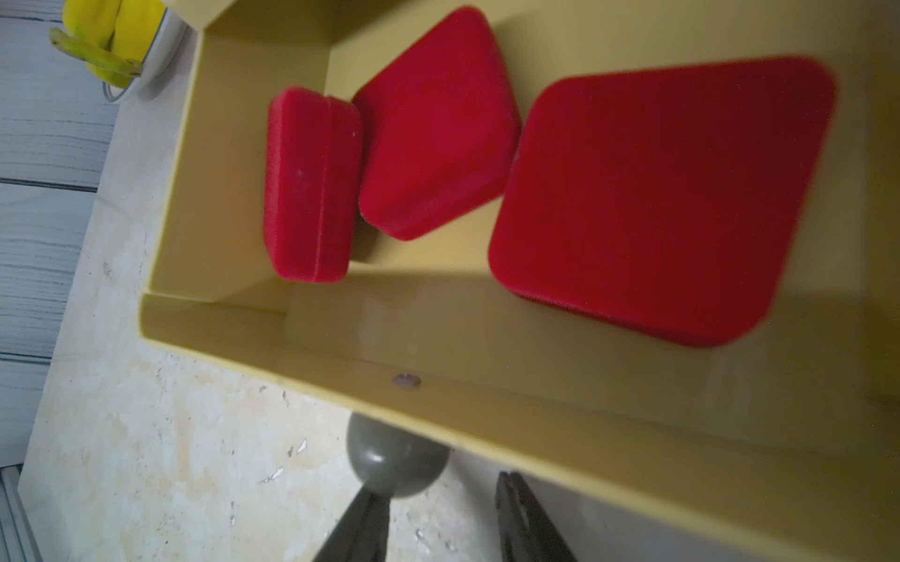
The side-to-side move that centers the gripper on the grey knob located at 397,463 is 1.1 centimetres left.
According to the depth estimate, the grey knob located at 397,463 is 7.3 centimetres from the camera.
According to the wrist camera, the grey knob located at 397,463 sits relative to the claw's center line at 2.4 centimetres up.
